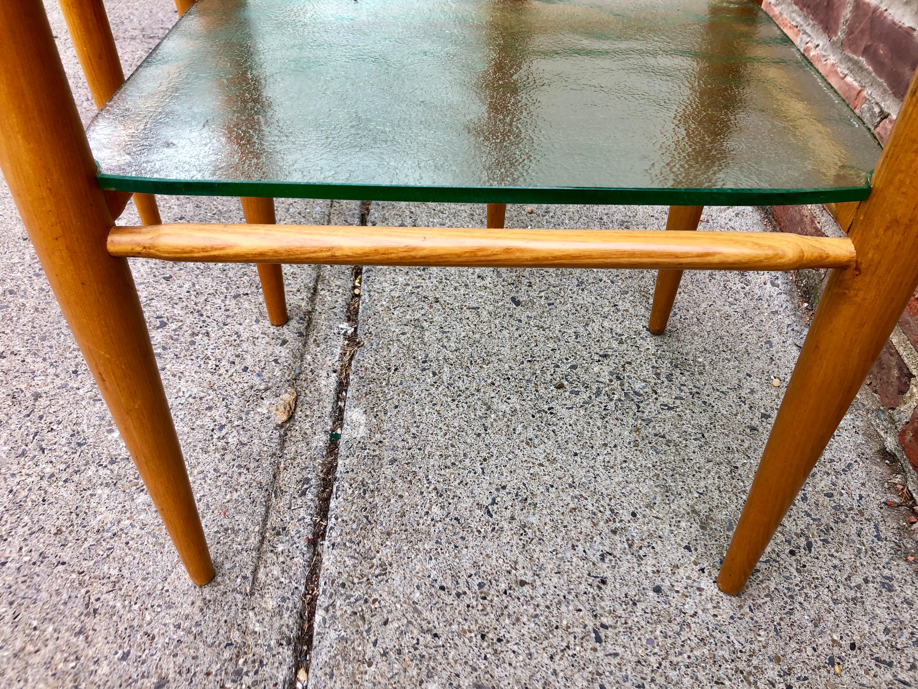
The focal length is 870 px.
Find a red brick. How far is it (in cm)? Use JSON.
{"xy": [836, 77], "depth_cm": 79.7}
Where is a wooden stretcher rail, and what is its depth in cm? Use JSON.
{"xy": [482, 245], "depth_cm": 47.4}
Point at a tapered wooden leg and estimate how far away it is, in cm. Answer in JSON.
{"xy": [267, 269], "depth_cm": 74.9}
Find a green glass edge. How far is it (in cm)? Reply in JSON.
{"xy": [488, 196], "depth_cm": 48.0}
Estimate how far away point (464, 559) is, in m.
0.63
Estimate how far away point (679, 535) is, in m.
0.64
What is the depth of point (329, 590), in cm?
60.6
